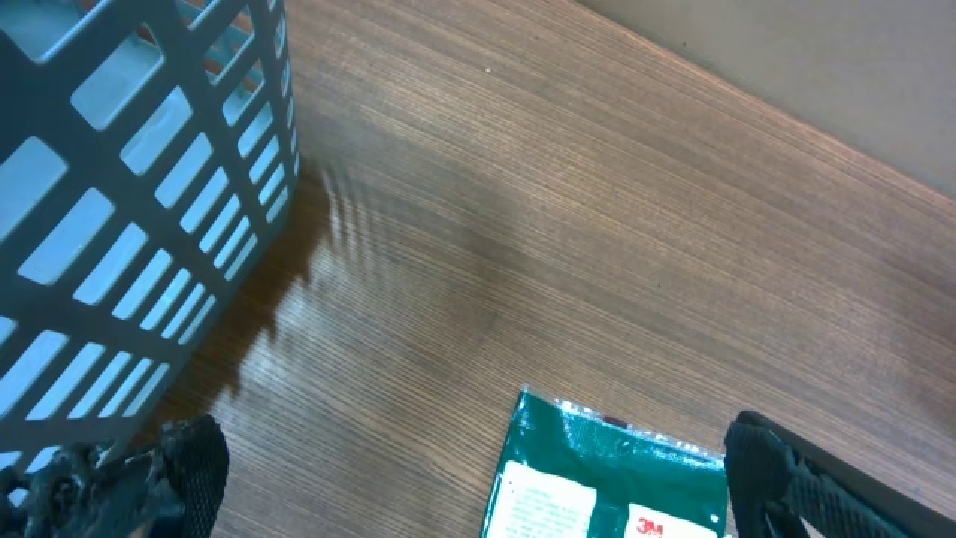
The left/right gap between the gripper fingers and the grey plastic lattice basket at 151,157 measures 98 mm left.
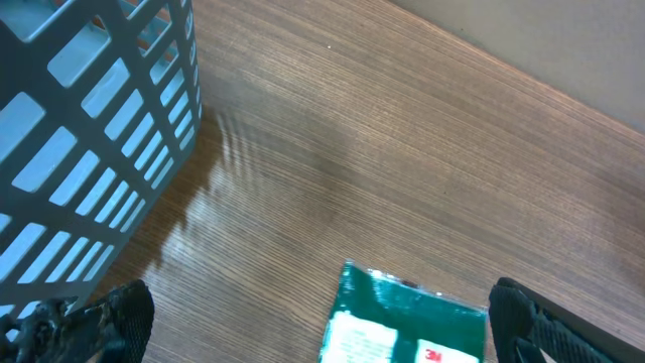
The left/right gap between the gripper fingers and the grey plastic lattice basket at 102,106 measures 99 mm left.
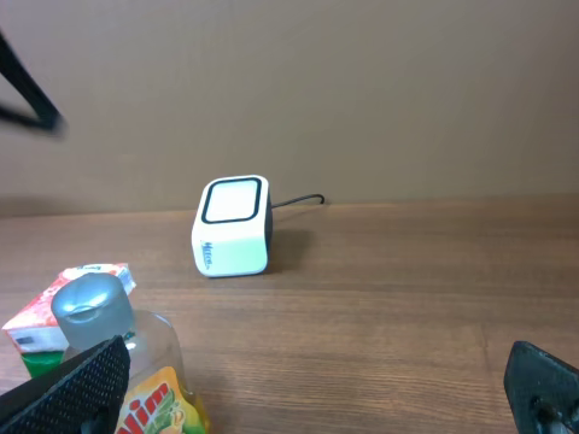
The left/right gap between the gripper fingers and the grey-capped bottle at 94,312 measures 100 mm left.
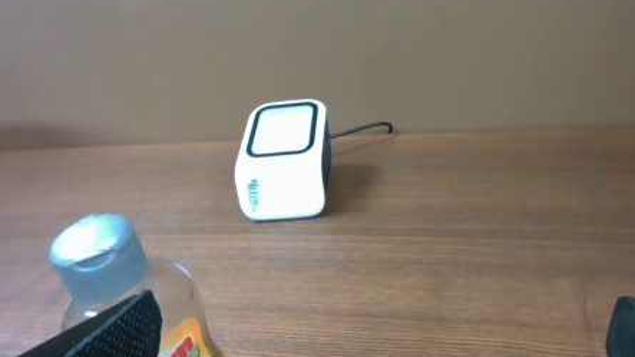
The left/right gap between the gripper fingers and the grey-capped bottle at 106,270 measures 104 mm left.
